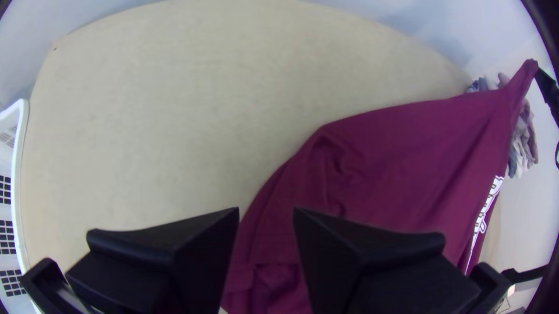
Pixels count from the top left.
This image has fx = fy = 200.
Operator: Tell me how far into the scene the spot at [385, 81] sits, measured from the camera. Give it in inches.
Robot: 9.2
Operator: Taking depth into account, what's the distance between the spot at [194, 178] and the spot at [400, 118]? Give it in inches.
Robot: 9.5
Operator: Which is farther away in this picture, the spot at [375, 16] or the spot at [400, 118]?
Robot: spot at [375, 16]
Operator: Please report the distance between the lens and the spot at [162, 138]. Give it in inches.
Robot: 6.5
